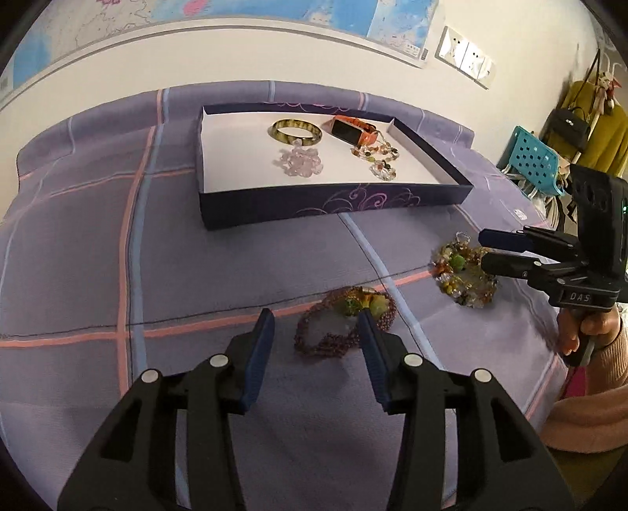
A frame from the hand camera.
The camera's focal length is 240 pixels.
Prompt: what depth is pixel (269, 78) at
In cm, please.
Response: 30.2

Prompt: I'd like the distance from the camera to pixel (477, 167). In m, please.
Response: 0.390

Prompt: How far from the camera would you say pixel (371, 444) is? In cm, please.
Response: 9.2

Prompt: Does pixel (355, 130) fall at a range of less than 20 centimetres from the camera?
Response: no

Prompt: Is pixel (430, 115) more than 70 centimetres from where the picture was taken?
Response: no

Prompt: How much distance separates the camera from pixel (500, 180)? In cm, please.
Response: 39.6

